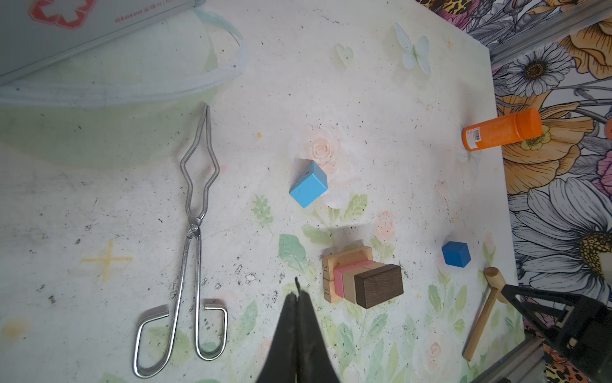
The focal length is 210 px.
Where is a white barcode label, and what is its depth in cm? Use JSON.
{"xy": [477, 135], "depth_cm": 44.7}
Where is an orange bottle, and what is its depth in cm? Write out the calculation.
Location: (503, 129)
Edges: (498, 117), (505, 144)
Size in pixels = sqrt((505 - 498)^2 + (144 - 117)^2) = 28 px
True size: about 5.2 cm
Distance = focal length * true size / size in pixels = 210 * 5.2 / 28 = 39.0 cm
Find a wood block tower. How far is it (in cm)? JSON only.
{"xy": [362, 281], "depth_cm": 22.6}
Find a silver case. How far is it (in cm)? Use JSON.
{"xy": [83, 36], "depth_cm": 17.5}
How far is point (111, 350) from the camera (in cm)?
17.7
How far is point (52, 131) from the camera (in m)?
0.174
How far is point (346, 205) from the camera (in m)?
0.305
